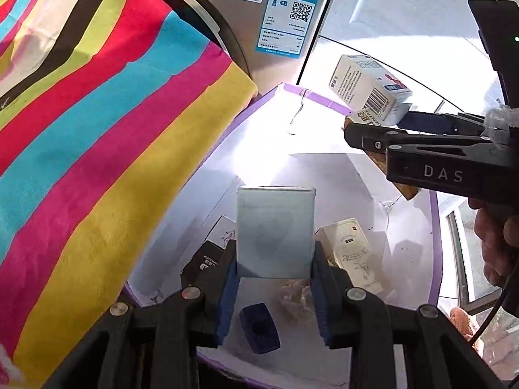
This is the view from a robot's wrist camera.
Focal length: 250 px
Test: the grey box at (276, 232) width greater than 5 cm?
No.
